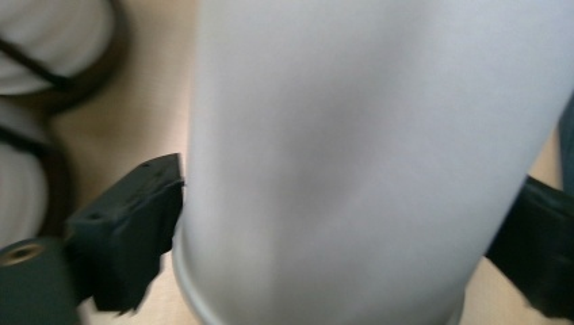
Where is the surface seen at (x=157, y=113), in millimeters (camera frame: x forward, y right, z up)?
(173, -76, 29)

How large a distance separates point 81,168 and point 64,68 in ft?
0.173

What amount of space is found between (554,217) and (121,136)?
0.614 feet

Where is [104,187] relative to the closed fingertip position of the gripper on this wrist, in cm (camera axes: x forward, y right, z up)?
(4.8, -10.9, -1.2)

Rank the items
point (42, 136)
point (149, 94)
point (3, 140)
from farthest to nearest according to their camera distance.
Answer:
point (149, 94)
point (42, 136)
point (3, 140)

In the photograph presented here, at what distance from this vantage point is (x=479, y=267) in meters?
0.163

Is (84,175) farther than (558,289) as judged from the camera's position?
Yes

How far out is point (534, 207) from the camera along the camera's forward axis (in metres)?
0.065

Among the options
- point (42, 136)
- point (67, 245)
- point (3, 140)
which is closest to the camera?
point (67, 245)

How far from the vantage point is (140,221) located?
0.067m

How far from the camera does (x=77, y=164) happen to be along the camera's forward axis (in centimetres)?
16.1

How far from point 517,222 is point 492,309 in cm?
12.5

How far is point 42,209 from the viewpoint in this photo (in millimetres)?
136

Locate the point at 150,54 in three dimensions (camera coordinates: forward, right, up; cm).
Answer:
(18.3, -8.5, 6.8)

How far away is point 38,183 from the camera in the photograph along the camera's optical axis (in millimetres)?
135

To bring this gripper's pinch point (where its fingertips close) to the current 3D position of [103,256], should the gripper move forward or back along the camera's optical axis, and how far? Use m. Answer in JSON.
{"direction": "back", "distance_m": 0.050}

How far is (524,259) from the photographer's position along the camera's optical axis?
0.067m

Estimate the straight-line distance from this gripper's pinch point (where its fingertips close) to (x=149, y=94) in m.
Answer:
0.121

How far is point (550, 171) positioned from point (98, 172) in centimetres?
26.8

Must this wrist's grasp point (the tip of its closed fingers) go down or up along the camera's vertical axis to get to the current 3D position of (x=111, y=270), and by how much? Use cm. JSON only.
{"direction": "down", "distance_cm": 2.1}

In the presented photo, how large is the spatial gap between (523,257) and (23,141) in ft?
0.621

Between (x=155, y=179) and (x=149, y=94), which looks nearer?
(x=155, y=179)

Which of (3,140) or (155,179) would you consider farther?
(3,140)

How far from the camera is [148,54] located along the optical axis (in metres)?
0.183

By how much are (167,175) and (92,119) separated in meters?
0.124

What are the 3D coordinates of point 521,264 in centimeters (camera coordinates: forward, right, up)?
(6.8, 5.5, -2.4)

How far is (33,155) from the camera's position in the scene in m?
0.139
